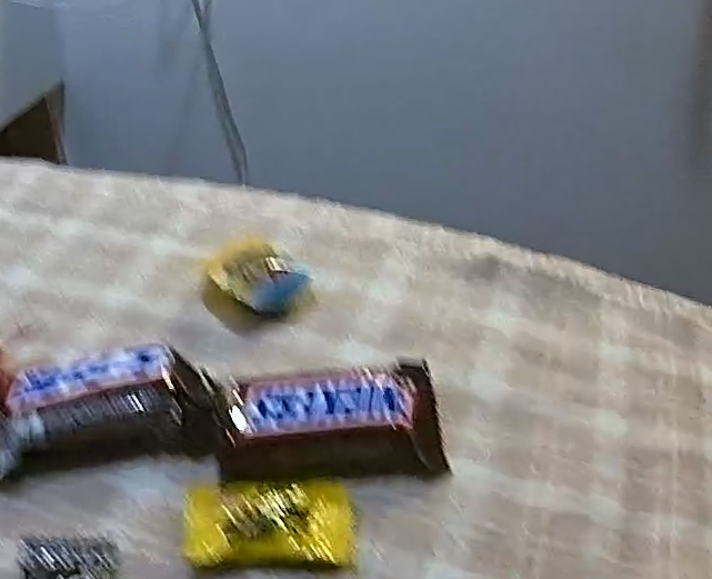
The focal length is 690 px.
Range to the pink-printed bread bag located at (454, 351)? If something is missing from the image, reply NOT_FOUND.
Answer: NOT_FOUND
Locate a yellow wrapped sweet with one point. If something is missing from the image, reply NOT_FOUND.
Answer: (269, 526)
